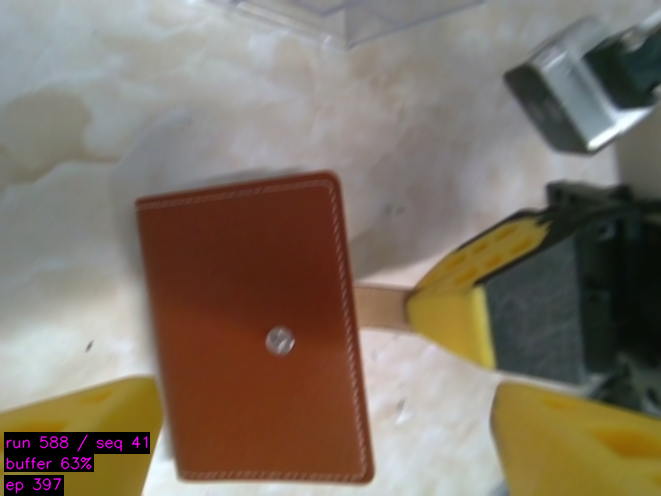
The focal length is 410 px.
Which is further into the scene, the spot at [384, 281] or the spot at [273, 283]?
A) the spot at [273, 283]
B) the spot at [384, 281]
B)
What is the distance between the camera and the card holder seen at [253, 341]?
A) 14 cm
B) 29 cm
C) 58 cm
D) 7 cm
A)
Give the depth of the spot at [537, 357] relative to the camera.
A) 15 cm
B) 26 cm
A)
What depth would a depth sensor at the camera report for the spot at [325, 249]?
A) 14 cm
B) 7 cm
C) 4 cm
A)
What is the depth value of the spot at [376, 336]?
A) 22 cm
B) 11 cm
A)
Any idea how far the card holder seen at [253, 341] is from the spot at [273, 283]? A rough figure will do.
2 cm.
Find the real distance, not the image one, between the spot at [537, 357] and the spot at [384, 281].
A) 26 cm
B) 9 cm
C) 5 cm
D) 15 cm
B)
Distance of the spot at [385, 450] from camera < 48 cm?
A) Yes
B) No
A)
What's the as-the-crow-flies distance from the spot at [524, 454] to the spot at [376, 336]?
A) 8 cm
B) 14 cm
B)
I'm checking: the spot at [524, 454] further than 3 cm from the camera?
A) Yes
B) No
A)
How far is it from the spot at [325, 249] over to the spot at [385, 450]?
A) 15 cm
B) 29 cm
A)
